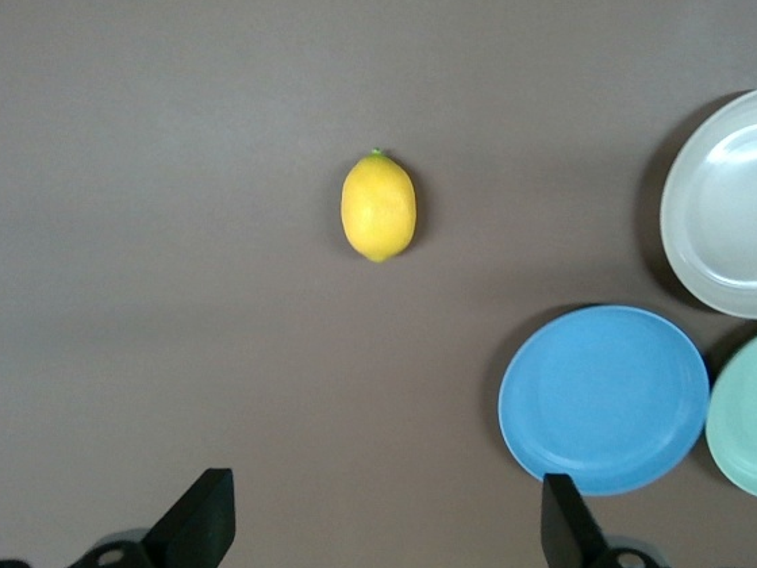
- measured fingertip distance to the blue plate @ <604, 392>: 398 millimetres
- camera depth of the lemon @ <377, 207>: 417 millimetres
- finger alignment to the lemon @ <377, 207>: Left: 25 millimetres, up: 114 millimetres
